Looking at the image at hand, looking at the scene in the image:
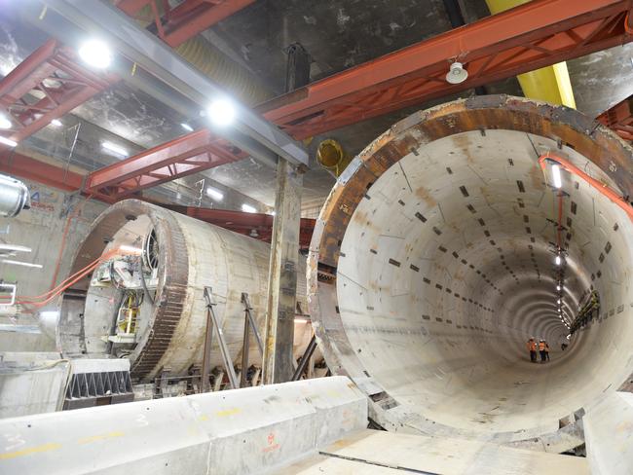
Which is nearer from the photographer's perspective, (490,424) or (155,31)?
(490,424)

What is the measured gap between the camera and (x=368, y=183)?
4.56m

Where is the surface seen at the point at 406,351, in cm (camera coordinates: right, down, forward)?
(125, 158, 544)

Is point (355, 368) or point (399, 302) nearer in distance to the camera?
point (355, 368)

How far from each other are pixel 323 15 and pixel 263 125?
2.52 metres

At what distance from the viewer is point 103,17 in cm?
420

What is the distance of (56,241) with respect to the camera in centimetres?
1059

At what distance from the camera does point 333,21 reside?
7129mm

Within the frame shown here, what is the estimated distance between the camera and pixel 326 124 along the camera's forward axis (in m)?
6.52

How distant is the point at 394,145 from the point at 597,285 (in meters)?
4.92

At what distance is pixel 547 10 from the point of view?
4.30m

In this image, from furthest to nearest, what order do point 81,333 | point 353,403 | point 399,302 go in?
point 81,333 > point 399,302 > point 353,403

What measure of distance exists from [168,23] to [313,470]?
18.0 ft

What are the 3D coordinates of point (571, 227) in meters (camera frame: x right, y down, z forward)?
(3.85, -0.15, 5.95)

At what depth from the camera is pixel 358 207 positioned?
4.61 m

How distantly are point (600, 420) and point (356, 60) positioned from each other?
754 cm

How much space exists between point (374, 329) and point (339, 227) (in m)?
1.38

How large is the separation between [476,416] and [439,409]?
39cm

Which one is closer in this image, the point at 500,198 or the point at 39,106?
the point at 500,198

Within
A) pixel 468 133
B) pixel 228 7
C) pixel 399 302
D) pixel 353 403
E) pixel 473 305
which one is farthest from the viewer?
pixel 473 305

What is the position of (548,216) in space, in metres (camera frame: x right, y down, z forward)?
(3.66, -0.33, 6.20)

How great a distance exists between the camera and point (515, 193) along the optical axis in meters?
5.66

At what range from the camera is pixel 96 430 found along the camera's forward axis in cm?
172
